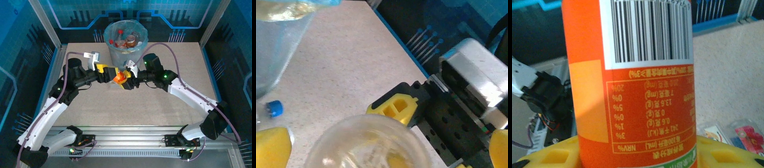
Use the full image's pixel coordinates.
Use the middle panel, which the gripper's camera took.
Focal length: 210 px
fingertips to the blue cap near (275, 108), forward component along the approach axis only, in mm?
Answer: Approx. 236 mm.
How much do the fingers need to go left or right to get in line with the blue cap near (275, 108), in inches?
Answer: 8.4 in left.
